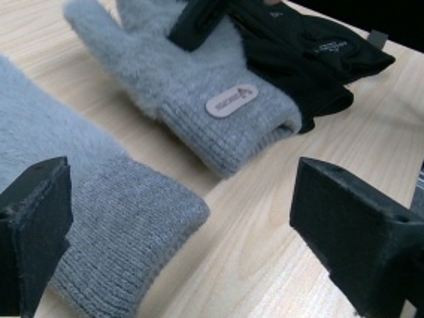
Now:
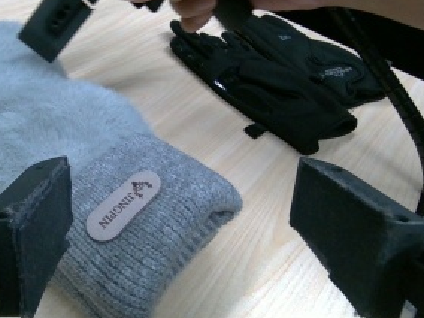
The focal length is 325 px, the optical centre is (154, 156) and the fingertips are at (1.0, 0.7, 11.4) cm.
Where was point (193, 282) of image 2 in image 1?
[186, 269]
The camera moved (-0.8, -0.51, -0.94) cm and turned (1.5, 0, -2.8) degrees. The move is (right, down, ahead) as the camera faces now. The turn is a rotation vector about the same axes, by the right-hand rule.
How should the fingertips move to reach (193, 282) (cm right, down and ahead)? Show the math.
In image 1: (186, 269)
Lens distortion: small
Without the rotation = (186, 269) rotated by (-1.5, 0, 2.8) degrees = (180, 280)
Shift in x = 180 - 193 = -13 px
Pixels from centre = 180 - 154 = 26 px
Depth = (focal length * move right - pixels from centre * move ahead) / shift = (325 * (-0.8) - 26 * (-0.94)) / (-13) = (-260 - (-24.44)) / (-13) = -235.56 / (-13) = 18.1 cm
Right of the camera = (x - centre x) * depth / focal length = (193 - 154) * 18.1 / 325 = 2.2 cm
Down from the camera = (y - centre y) * depth / focal length = (282 - 156) * 18.1 / 325 = 7.0 cm
Offset = (right, down, depth) - fingertips = (2.2, 7.0, 18.1) - (1.0, 0.7, 11.4) = (1.2, 6.3, 6.7) cm
Between the fingers? no
